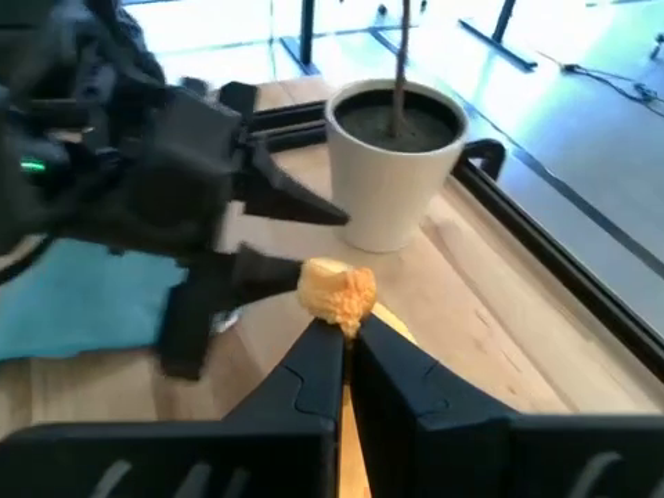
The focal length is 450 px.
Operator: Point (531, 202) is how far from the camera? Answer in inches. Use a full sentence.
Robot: From the lens, point (531, 202) is about 86.4 inches away.
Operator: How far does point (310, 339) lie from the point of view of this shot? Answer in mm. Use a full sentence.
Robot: The depth of point (310, 339) is 85 millimeters.
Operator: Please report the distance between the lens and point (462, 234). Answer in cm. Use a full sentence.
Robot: From the lens, point (462, 234) is about 52.9 centimeters away.
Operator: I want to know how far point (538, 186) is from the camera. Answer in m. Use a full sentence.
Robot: The estimated depth of point (538, 186) from the camera is 2.293 meters.
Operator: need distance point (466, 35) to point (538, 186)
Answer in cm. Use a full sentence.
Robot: Point (538, 186) lies at a distance from point (466, 35) of about 187.1 centimeters.
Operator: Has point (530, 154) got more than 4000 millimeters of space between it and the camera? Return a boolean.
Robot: False
